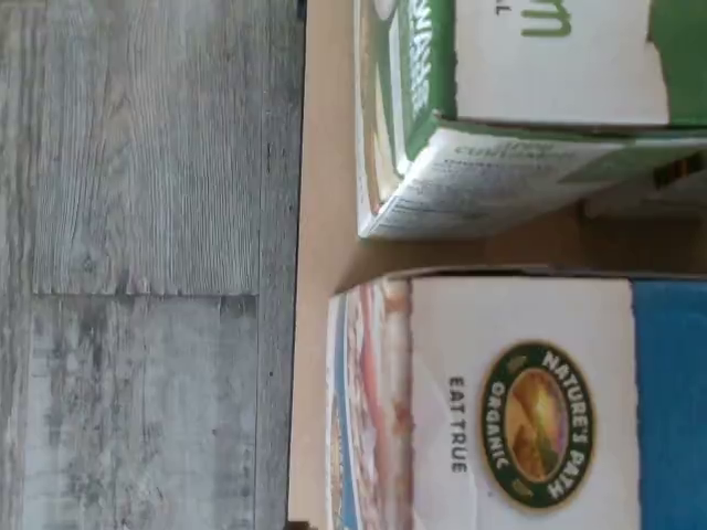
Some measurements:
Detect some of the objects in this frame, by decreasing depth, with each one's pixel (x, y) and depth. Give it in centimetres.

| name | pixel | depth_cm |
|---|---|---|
| green and white box | [677, 190] | 25.3 |
| green and white box | [474, 117] | 12.5 |
| blue and white box | [500, 401] | 12.1 |

